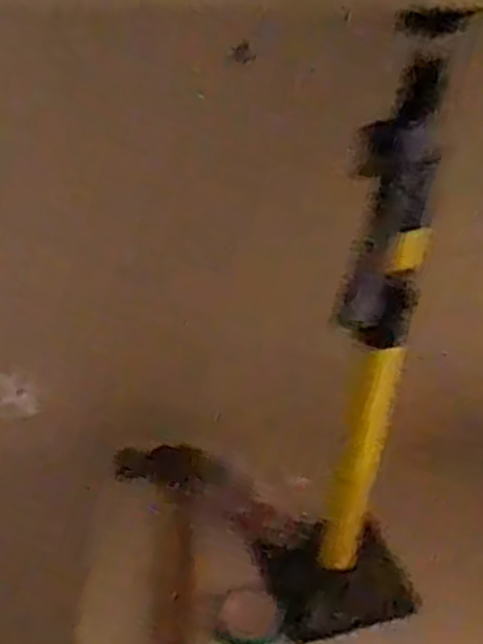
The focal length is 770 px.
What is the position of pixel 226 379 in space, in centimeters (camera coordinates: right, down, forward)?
(-1.6, 6.1, 79.3)

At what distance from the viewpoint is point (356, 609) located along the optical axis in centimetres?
72.2

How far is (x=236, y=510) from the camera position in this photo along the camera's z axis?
29.61 inches

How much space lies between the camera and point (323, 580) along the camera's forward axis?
2.391ft

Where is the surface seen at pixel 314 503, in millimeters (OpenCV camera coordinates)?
(72, 179, 752)

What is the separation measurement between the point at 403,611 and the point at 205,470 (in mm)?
234

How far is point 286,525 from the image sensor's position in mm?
746

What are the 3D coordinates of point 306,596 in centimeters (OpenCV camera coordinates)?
(6.3, 26.3, 72.3)

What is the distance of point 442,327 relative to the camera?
107.2 cm

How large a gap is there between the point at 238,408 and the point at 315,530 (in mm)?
145

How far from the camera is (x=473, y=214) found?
3.333 feet

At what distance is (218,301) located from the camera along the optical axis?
793 mm

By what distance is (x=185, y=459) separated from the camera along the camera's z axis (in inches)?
30.54

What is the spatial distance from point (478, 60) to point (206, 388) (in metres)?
0.492

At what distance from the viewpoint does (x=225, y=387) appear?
792 millimetres

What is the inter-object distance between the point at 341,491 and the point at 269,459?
0.083 metres

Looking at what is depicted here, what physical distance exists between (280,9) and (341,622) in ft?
1.901

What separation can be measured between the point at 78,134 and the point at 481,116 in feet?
1.688
